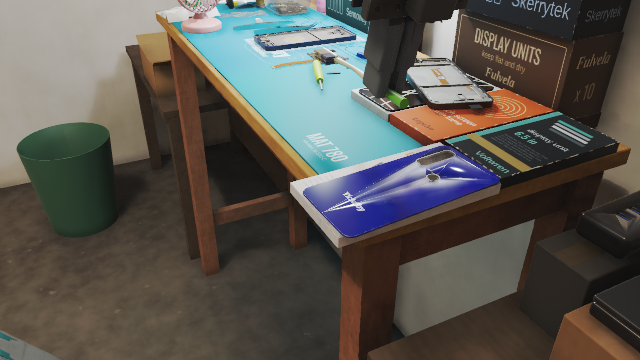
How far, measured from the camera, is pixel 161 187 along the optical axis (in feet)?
5.915

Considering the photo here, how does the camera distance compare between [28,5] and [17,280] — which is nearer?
[17,280]

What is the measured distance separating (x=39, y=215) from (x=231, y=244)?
0.661 m

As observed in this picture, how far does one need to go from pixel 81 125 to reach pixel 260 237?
666mm

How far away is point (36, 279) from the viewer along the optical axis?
1392mm

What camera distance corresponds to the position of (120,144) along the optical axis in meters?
1.914

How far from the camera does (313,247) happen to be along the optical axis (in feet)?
4.965

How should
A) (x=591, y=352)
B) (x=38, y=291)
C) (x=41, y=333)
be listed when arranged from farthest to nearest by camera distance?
(x=38, y=291) → (x=41, y=333) → (x=591, y=352)

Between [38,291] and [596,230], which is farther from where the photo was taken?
[38,291]

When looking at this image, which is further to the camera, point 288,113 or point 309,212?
point 288,113

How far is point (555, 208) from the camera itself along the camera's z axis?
573 millimetres

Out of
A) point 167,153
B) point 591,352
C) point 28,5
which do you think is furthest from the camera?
point 167,153

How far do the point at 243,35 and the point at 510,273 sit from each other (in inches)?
23.96

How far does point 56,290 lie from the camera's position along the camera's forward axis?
1.355 m

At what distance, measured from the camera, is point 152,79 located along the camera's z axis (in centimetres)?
131.1

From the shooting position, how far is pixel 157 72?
1266 millimetres

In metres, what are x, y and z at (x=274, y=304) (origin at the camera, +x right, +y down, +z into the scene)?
(-0.117, 0.320, 1.312)

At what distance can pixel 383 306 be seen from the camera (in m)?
0.500

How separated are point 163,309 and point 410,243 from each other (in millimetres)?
979

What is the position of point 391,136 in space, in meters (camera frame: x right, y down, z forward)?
(0.078, -0.047, 0.555)

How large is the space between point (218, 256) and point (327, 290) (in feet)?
1.126

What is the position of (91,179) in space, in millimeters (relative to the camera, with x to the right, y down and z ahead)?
(-659, -1, 1475)

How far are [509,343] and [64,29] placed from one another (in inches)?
65.97
